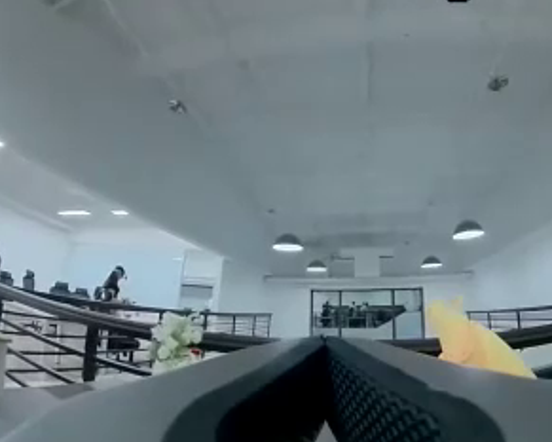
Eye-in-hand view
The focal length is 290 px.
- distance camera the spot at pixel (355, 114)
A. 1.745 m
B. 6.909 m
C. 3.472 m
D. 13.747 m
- C
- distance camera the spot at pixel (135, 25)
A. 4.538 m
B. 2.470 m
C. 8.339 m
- B
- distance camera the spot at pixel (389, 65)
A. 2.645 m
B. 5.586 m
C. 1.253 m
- A
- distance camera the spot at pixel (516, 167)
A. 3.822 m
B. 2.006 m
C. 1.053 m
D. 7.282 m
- A
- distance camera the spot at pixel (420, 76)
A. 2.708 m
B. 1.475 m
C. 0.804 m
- A
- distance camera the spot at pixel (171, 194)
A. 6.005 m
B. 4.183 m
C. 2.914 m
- B
